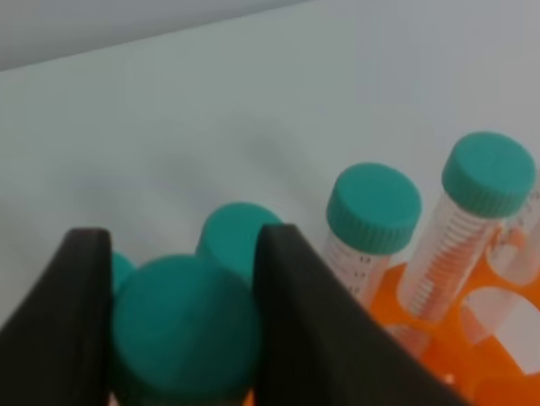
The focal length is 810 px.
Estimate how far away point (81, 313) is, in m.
0.09
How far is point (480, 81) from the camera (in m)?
0.41
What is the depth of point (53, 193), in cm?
33.3
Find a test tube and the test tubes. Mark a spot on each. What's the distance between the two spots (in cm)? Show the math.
Test tube: pixel (186, 335), depth: about 10.2 cm
Test tubes: pixel (458, 232), depth: about 21.1 cm
Gap across the image: about 7.3 cm
Depth gap = 21.1 - 10.2 = 10.9 cm
Total distance = sqrt(gap across the image^2 + depth gap^2) = sqrt(7.3^2 + 10.9^2) = 13.1 cm
